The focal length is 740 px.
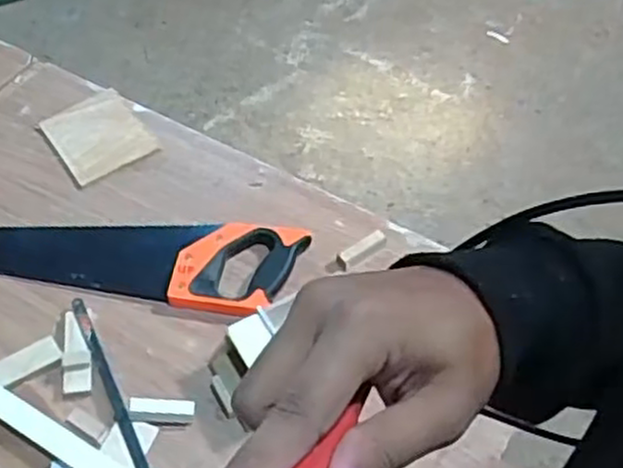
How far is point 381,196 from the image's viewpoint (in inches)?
74.96

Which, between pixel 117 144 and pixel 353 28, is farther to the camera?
pixel 353 28

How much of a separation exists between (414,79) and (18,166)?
1431 mm

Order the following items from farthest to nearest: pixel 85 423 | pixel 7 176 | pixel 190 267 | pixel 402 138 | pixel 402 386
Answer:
pixel 402 138, pixel 7 176, pixel 190 267, pixel 85 423, pixel 402 386

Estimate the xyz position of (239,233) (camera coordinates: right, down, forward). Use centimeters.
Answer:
(-8.3, -0.2, 85.5)

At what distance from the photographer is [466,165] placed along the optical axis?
198.0 centimetres

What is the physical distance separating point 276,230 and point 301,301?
0.558m

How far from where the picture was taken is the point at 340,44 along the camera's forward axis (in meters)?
2.217

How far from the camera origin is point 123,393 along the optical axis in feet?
2.507

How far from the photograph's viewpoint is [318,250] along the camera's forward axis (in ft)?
2.860

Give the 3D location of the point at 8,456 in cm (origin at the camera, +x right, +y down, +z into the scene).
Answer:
(-29.0, 21.2, 71.0)

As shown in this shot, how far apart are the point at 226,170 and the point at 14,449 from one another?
0.409m

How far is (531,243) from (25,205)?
70.6cm

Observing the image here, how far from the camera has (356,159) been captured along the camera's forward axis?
6.395 feet

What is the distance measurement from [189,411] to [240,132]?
4.429 feet

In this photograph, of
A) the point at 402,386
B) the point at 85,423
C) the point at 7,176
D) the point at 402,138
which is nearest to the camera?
the point at 402,386

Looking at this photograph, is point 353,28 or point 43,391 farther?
point 353,28

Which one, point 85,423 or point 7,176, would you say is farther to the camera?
point 7,176

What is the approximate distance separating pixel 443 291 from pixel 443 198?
5.390ft

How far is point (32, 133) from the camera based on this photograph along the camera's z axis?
0.972 m

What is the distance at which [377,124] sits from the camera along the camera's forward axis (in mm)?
2036

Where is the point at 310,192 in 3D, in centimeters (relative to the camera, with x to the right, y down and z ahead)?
(-0.2, -5.2, 92.1)

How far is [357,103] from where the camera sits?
6.792 feet
